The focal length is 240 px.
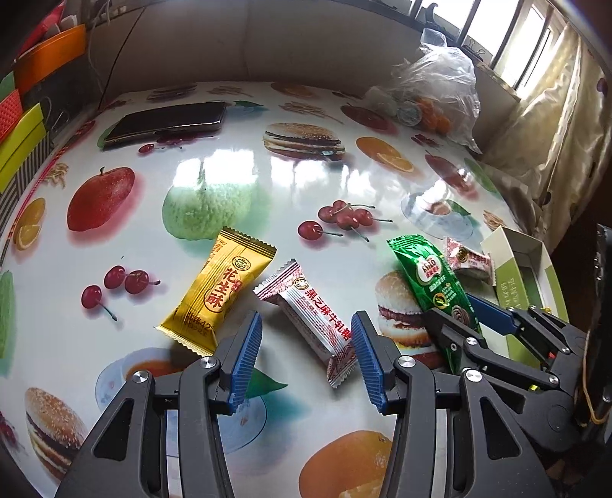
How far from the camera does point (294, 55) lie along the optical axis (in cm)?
32.4

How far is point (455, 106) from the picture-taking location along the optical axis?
0.280 metres

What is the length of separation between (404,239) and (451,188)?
17.0 cm

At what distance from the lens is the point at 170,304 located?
12.7cm

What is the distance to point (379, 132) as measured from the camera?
0.299 meters

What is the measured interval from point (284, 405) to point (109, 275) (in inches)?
5.68

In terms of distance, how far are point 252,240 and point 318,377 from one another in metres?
0.094

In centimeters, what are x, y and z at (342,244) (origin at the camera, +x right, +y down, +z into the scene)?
(2.9, -0.9, 17.5)

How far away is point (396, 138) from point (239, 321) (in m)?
0.327

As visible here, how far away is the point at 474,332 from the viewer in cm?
11.3

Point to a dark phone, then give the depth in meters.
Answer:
(165, 123), 0.212 meters

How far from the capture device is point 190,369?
72 mm

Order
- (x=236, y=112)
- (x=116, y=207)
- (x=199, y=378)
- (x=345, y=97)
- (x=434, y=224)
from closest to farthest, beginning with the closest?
(x=199, y=378)
(x=116, y=207)
(x=434, y=224)
(x=236, y=112)
(x=345, y=97)

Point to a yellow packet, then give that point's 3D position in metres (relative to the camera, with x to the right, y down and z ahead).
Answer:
(218, 295), at (-0.046, 0.020, 0.118)

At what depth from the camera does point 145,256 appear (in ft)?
0.453

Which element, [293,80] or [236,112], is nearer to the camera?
[236,112]

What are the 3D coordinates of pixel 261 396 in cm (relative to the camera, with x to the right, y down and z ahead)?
(-2.4, 7.6, 11.2)

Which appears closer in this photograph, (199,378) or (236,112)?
(199,378)

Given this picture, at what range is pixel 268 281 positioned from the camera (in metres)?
0.138
